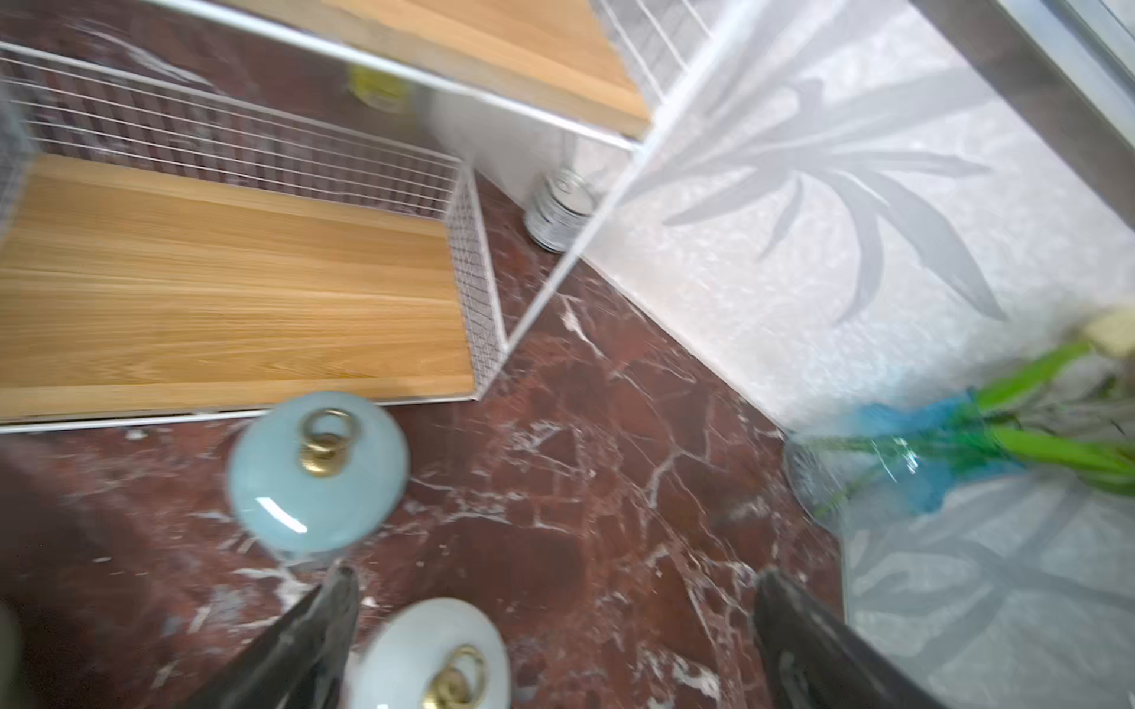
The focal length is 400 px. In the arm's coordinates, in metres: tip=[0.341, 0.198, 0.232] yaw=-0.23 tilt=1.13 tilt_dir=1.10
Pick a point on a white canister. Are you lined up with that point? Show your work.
White canister: at (429, 650)
Where the gripper would land, going straight down: (430, 622)
Error right in the picture ≈ 0.000 m
Error up in the picture ≈ -0.010 m
Picture right, in the arm's axes = (cos(yaw), sin(yaw)) = (cos(-0.23), sin(-0.23)) = (0.974, -0.228)
Picture up, in the arm's axes = (-sin(yaw), cos(yaw)) = (0.228, 0.974)
Move = error right × picture right + error up × picture up = 0.000 × (0.974, -0.228) + (-0.010) × (0.228, 0.974) = (-0.002, -0.010) m
Goal = tip + move = (0.341, 0.198) + (-0.002, -0.010) = (0.339, 0.188) m
Distance to move = √((-0.002)² + (-0.010)²) = 0.010 m
Lined up (within 0.02 m)? 0.010 < 0.02, so yes
